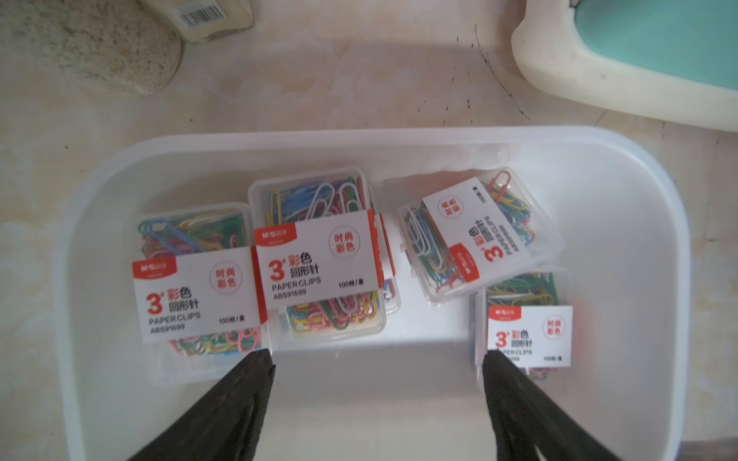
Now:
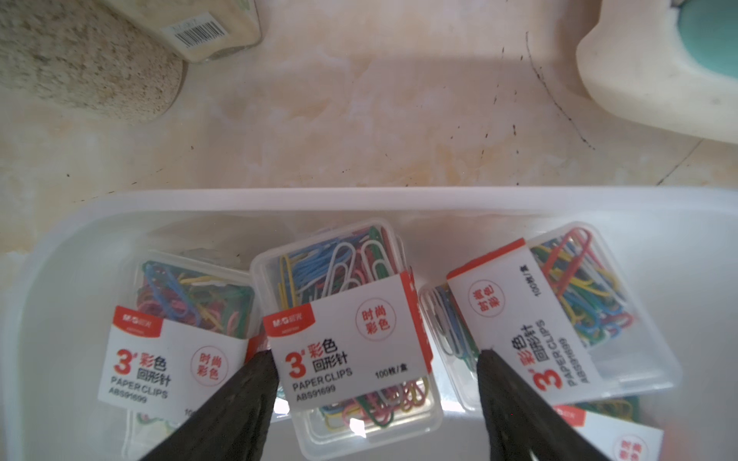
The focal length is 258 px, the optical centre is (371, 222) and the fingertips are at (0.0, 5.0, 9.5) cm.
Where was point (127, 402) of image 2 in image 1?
[169, 334]
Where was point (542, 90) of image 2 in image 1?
[488, 72]
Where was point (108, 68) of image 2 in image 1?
[121, 42]
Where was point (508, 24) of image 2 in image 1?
[461, 18]
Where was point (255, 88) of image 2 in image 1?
[248, 67]
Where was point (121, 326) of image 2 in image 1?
[141, 277]
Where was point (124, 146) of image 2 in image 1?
[123, 119]
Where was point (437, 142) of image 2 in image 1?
[407, 114]
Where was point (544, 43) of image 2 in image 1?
[489, 34]
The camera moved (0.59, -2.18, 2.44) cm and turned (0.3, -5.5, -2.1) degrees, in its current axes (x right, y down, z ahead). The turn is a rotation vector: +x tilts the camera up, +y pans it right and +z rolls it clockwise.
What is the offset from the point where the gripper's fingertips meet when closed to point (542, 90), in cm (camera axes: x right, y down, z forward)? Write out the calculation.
In image 1: (488, 72)
Lens distortion: small, but non-square pixels can throw off triangulation
Depth by eye: about 12.5 cm
Right of the camera: about 8.3 cm
Down from the camera: about -6.0 cm
From the fingertips = (right, down, depth) - fingertips = (8.3, -6.0, 12.5) - (0.0, 5.0, 9.5) = (8.3, -11.0, 3.0) cm
Is that point where the fingertips would close? no
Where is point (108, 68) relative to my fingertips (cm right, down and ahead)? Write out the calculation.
In image 1: (121, 42)
Lens distortion: small
Without the rotation = (121, 42) rotated by (-0.3, 5.5, 2.1) degrees = (172, 50)
Shift in x = 172 - 108 = 64 px
Pixels from centre = 172 - 371 = -199 px
Depth = (focal length * move right - pixels from centre * move ahead) / shift = (258 * 0.59 - (-199) * 2.44) / 64 = (152.22 - (-485.56)) / 64 = 637.78 / 64 = 10.0 cm
Right of the camera: about -10.2 cm
Down from the camera: about -5.6 cm
From the fingertips = (right, down, depth) - fingertips = (-10.2, -5.6, 10.0) - (0.0, 5.0, 9.5) = (-10.2, -10.6, 0.5) cm
Is that point where the fingertips would close? no
